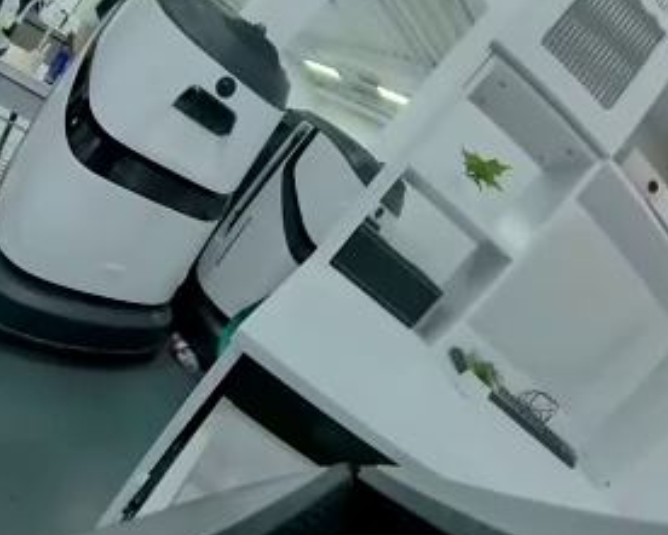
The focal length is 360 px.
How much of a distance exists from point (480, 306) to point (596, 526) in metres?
0.626

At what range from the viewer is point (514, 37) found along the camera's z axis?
1.776 ft

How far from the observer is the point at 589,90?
21.51 inches

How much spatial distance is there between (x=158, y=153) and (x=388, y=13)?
10.707 ft

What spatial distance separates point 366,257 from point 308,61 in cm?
583.9

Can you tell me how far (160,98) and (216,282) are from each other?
2.440ft

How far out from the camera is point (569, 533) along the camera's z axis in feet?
0.186

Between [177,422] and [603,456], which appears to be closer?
[177,422]

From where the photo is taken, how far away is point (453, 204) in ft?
2.060

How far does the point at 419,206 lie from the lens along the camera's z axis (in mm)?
1592

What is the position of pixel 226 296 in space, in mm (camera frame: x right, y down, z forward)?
(-405, 107, 1339)

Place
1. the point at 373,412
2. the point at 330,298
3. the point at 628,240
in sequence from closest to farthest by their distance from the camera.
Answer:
the point at 373,412 → the point at 330,298 → the point at 628,240

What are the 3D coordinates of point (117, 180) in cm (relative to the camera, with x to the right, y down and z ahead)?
(-53.5, -22.1, 82.6)

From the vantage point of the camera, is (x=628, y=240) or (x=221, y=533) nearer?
(x=221, y=533)

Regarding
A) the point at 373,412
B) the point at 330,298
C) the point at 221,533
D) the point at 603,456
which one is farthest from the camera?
the point at 603,456

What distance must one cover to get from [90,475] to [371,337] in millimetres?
782

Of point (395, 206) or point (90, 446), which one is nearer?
point (90, 446)

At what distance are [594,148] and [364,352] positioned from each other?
1.837ft

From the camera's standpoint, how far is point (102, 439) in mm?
815

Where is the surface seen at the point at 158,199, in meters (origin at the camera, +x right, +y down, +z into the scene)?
(-0.464, -0.184, 0.915)

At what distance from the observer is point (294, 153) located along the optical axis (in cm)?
136.8

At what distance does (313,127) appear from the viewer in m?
1.365

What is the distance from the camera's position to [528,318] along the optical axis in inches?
40.62
